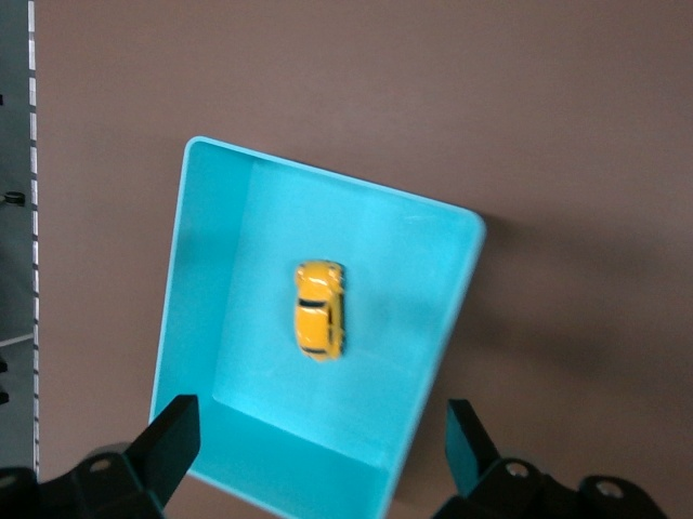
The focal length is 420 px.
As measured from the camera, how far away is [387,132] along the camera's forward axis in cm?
39.4

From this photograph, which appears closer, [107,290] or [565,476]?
[565,476]

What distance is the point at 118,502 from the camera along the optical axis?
8.7 cm

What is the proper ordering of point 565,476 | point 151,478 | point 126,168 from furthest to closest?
point 126,168
point 565,476
point 151,478

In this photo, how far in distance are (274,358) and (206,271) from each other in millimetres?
131

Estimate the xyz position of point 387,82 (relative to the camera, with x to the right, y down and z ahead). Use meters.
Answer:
(0.034, -0.167, 0.385)

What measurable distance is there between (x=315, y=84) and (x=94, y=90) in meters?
0.264

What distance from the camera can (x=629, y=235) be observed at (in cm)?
35.8

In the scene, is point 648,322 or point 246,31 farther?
point 246,31

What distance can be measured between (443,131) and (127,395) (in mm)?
512

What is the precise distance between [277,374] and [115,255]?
24.7cm

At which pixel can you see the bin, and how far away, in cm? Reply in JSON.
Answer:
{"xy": [433, 358], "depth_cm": 32.8}

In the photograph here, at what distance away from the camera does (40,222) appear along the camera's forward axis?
1.740ft

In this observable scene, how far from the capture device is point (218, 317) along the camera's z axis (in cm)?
47.1

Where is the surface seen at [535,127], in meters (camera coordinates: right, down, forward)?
(0.160, -0.119, 0.360)

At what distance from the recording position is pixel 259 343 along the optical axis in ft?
1.581

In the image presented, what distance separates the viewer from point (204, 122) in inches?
17.38

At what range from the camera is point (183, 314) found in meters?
0.406
